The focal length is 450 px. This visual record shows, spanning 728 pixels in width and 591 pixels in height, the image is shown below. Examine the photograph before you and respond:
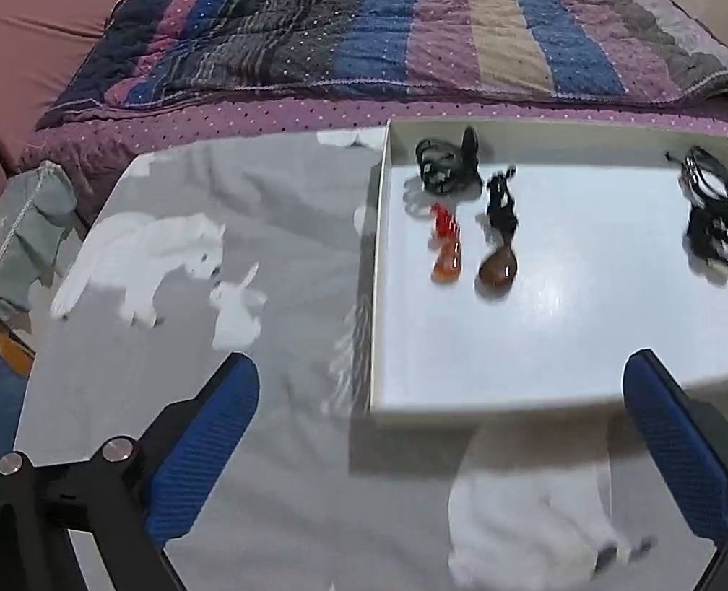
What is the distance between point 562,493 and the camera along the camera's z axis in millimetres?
204

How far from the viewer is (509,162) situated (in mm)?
349

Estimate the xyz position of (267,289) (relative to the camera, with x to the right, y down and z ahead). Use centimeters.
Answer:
(-6.6, -0.3, 30.2)

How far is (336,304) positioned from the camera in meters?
0.289

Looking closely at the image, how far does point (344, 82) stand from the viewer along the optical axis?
35.20 inches

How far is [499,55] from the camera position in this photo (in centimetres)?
87.0

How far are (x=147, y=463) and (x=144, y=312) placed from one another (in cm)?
25.6

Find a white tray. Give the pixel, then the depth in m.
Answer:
(589, 372), 0.240 m

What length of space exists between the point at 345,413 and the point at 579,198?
0.242m

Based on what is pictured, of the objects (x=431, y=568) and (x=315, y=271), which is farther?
(x=315, y=271)

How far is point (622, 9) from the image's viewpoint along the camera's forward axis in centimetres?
103.5

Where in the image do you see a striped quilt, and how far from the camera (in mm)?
(410, 19), 1050 mm

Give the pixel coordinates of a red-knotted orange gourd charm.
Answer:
(446, 255)

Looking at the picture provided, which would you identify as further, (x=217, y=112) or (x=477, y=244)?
(x=217, y=112)

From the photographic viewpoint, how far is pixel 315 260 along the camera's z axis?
1.022 ft

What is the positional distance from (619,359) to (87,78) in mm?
1497

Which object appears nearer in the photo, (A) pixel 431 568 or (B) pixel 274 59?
(A) pixel 431 568

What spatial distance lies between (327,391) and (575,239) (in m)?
0.202

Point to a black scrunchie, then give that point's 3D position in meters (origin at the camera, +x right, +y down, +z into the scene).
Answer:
(716,235), at (0.266, -0.038, 0.261)

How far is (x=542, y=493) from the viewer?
20.6 cm

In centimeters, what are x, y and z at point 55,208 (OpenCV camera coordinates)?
(-84.5, -19.1, 97.6)
